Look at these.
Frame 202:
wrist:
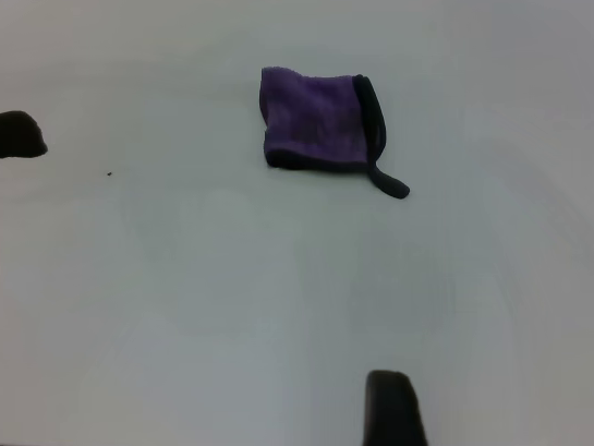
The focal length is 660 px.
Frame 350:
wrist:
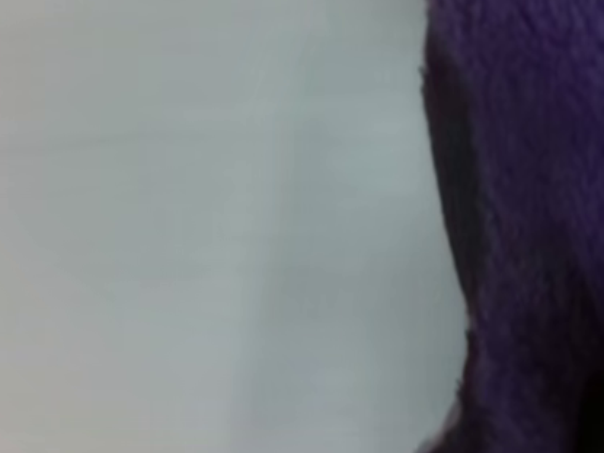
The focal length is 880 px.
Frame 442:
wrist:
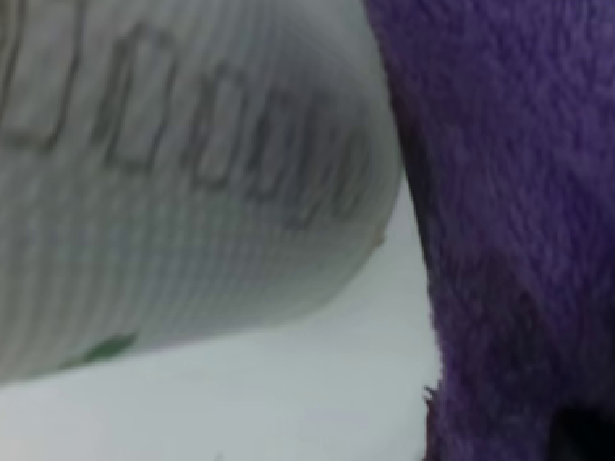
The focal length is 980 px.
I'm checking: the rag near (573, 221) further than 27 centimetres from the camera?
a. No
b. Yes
a
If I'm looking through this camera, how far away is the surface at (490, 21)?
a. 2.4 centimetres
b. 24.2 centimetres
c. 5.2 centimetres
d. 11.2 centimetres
d
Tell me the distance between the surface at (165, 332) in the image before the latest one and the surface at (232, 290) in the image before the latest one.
1.3 centimetres
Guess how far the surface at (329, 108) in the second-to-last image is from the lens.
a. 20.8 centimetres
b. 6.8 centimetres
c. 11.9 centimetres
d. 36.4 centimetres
c
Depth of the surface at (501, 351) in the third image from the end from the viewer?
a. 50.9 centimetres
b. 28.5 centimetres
a
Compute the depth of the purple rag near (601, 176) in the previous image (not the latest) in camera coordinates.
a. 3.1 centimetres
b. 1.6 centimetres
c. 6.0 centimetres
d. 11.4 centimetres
d
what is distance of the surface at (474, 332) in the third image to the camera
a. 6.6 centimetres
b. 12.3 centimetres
b
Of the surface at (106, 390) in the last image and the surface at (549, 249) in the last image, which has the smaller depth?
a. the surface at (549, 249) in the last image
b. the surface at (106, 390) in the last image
a
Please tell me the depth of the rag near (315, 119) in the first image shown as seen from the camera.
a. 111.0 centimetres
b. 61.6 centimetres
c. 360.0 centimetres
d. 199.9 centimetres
b
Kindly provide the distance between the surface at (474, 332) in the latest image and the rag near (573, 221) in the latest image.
1.8 centimetres
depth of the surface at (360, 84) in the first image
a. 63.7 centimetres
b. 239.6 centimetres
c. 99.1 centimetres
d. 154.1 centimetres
a
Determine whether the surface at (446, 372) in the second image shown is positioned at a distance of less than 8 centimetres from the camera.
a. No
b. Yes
a
